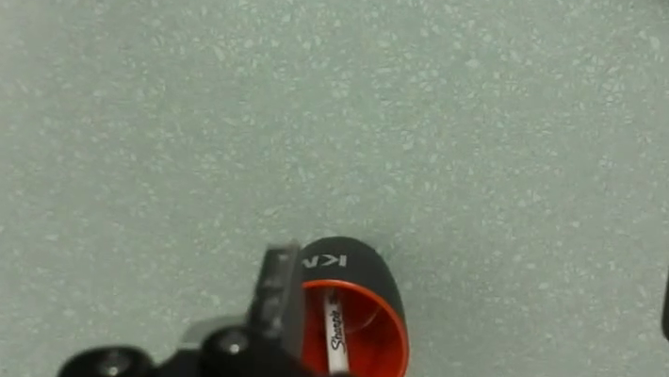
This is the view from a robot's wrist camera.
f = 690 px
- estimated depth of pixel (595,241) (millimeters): 450
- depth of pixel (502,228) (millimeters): 452
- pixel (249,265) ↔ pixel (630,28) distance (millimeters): 283
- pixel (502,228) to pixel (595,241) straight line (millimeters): 61
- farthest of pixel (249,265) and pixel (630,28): pixel (249,265)
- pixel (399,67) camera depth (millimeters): 422
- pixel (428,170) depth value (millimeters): 442
